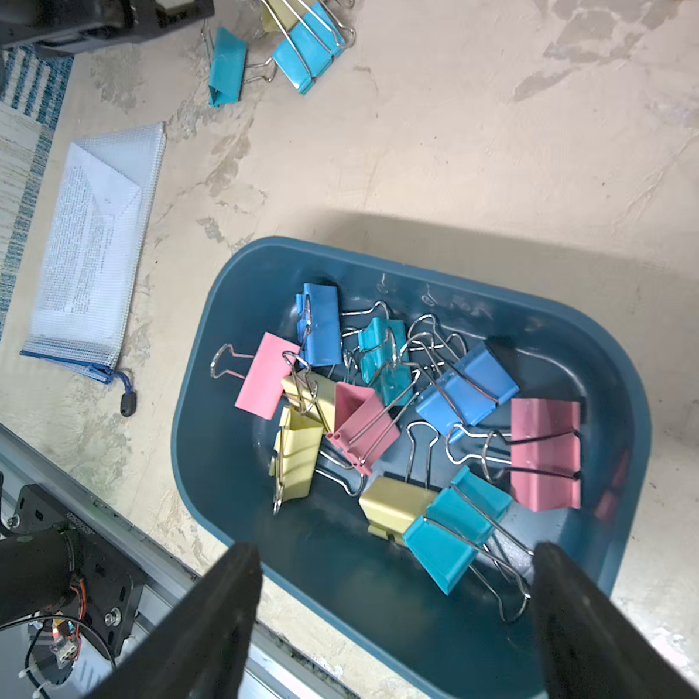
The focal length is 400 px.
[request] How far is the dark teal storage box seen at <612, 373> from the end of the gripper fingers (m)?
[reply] I'd put it at 0.118 m.
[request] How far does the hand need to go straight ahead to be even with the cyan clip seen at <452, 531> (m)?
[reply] Approx. 0.078 m.
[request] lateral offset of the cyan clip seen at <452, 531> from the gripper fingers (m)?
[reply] That's 0.029 m right.
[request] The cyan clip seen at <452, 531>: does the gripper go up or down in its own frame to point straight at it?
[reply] It's down.
